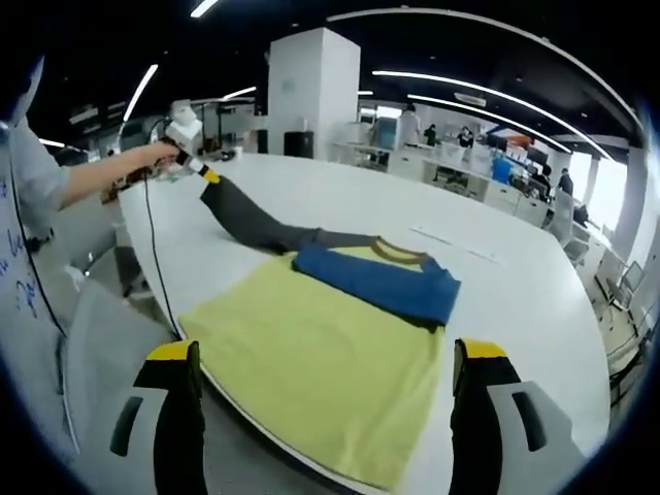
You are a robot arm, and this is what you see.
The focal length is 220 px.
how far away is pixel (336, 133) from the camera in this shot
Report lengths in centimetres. 284.1
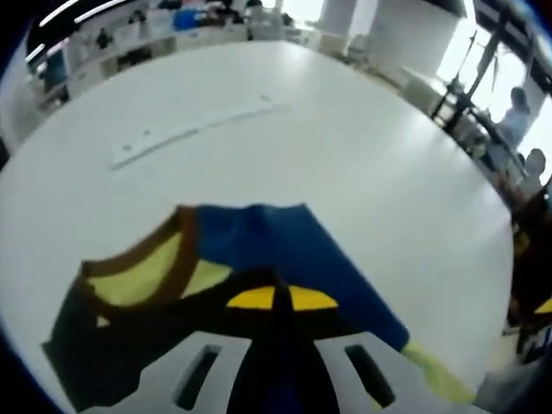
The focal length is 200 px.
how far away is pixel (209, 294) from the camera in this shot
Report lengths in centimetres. 12.4
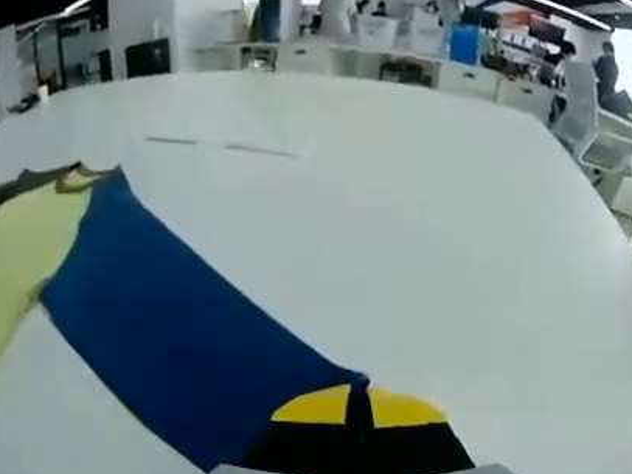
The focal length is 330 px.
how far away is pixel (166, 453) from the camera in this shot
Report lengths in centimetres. 13.0
